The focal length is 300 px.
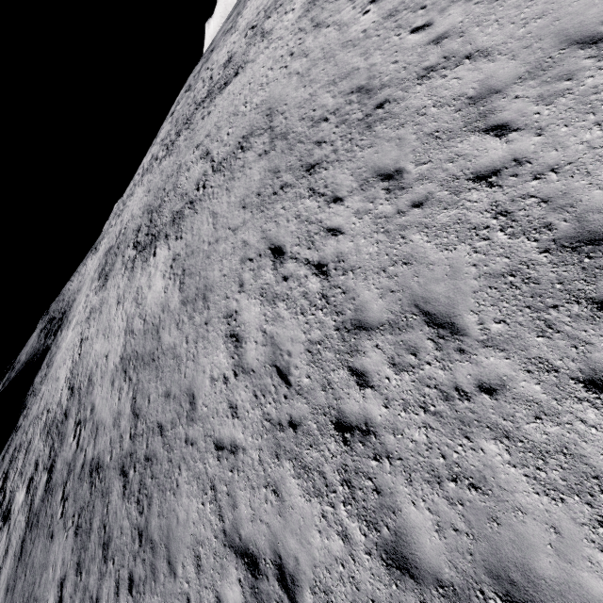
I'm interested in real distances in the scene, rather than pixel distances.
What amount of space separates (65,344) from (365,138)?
39.9 m

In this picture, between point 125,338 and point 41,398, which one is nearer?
point 125,338

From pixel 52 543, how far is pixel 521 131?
2158 centimetres

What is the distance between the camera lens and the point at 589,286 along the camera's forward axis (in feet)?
14.6

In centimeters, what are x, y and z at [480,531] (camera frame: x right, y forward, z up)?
(254, 429, -327)

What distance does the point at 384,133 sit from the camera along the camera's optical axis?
27.7 ft

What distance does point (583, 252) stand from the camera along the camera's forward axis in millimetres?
4613

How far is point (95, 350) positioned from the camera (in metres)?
20.6

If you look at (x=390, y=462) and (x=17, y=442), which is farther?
(x=17, y=442)

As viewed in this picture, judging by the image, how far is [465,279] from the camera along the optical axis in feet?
18.5

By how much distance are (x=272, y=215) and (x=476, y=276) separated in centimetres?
748

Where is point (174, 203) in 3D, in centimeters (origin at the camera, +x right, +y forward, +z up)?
(-896, 2133, 696)

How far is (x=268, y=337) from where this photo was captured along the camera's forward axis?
8.77 meters

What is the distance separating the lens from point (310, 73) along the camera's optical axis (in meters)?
13.0

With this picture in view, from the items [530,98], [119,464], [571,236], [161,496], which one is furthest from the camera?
[119,464]

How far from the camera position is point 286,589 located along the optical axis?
577cm

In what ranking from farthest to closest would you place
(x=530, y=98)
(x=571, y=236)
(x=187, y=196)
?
1. (x=187, y=196)
2. (x=530, y=98)
3. (x=571, y=236)

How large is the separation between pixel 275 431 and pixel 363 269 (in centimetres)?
445

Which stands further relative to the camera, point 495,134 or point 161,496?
point 161,496

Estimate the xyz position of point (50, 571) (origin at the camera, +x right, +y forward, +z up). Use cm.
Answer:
(-1007, 1209, -1083)

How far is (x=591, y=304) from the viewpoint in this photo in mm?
4359

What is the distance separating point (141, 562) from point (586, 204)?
1348cm

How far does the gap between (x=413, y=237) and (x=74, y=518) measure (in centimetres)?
1684
